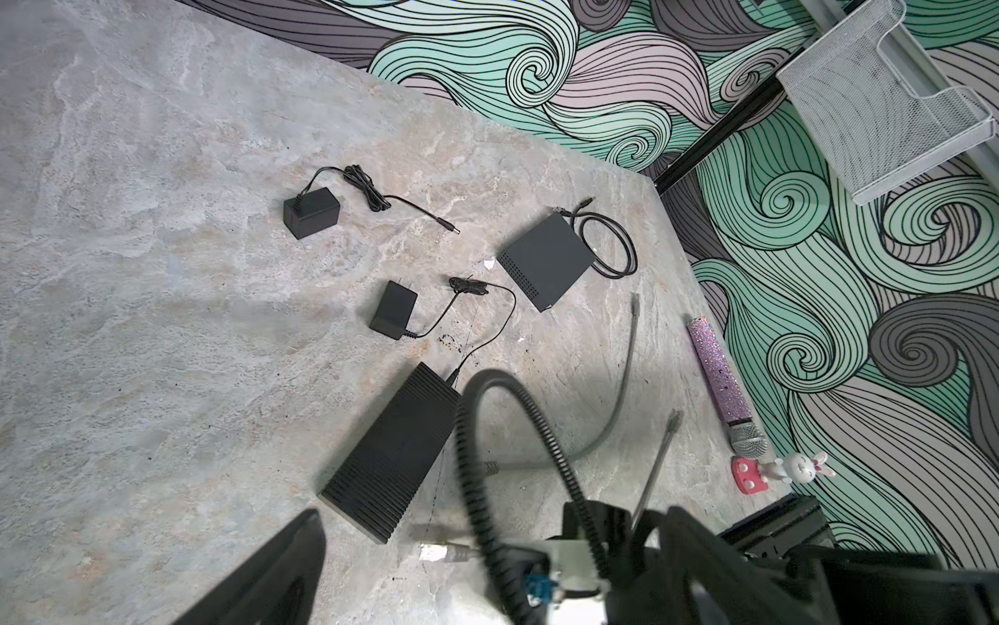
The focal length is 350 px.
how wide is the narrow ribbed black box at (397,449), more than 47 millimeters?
Yes.
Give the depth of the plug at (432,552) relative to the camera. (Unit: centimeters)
32.2
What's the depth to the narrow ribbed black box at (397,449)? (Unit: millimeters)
318
